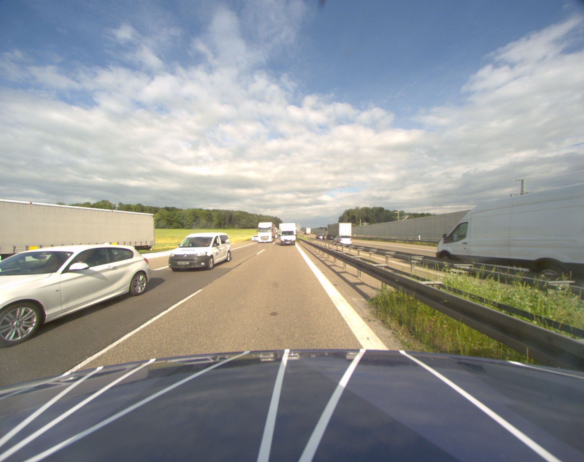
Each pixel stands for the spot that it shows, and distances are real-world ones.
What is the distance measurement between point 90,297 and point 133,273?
1.29 meters

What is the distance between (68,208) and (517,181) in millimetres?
67132

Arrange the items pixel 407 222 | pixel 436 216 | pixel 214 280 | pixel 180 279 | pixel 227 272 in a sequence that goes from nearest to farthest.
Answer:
pixel 214 280
pixel 180 279
pixel 227 272
pixel 436 216
pixel 407 222

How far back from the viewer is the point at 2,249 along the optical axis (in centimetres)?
1241

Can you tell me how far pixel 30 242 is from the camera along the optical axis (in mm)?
13570

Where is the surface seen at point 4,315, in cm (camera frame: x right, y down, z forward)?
(-408, 120, 306)

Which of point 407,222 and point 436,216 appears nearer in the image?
point 436,216

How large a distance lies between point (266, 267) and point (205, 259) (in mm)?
2961

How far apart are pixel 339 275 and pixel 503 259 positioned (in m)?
5.08

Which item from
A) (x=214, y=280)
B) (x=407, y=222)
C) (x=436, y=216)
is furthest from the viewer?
(x=407, y=222)

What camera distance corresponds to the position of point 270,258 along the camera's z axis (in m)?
15.1

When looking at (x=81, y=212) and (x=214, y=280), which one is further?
(x=81, y=212)

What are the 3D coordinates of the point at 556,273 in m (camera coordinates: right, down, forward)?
(6.42, 1.03, 5.53)

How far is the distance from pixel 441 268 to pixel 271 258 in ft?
35.0

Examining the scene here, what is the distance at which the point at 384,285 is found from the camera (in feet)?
15.4

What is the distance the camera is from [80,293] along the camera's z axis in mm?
4226

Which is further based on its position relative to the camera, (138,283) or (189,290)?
(189,290)

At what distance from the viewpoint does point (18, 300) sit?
3267mm

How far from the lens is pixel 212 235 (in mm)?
11954

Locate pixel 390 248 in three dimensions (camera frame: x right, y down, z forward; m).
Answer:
(10.42, 1.90, 23.95)

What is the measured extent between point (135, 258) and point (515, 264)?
11.1 metres

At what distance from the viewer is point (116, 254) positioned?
5552 millimetres

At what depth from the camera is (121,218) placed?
19.3 meters
